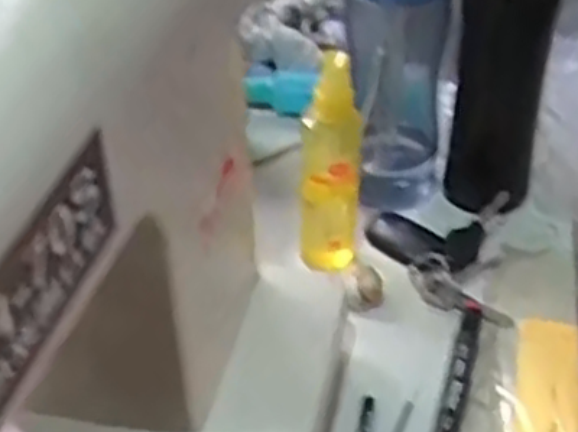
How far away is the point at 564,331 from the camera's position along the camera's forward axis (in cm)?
62.8

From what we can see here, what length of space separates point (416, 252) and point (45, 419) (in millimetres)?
281

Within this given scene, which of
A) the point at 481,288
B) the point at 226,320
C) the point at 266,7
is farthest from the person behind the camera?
the point at 266,7

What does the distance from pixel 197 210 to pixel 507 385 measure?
243 millimetres

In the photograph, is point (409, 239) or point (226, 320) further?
point (409, 239)

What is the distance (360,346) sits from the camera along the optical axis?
24.46 inches

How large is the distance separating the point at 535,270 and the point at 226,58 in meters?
0.304

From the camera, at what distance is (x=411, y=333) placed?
630mm

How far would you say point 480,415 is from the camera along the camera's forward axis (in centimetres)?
57.2

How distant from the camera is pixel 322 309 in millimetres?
569

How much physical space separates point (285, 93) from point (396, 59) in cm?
13.2

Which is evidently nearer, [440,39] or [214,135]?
[214,135]

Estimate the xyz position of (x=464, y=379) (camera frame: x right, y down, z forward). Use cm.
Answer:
(10.2, 9.5, 57.4)

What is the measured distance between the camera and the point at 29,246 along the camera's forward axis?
296 mm

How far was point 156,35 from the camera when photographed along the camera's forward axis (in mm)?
396

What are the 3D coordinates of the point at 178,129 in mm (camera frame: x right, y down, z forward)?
(-47, -37, 424)

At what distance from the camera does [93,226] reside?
1.092 feet

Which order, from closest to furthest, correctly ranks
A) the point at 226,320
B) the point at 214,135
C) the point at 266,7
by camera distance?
1. the point at 214,135
2. the point at 226,320
3. the point at 266,7

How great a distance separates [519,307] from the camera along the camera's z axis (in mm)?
647

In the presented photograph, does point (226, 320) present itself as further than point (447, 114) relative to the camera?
No

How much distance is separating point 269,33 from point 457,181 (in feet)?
0.734

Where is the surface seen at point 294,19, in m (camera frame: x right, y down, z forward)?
(0.004, -0.169, 0.851)

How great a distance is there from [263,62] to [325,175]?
0.803ft
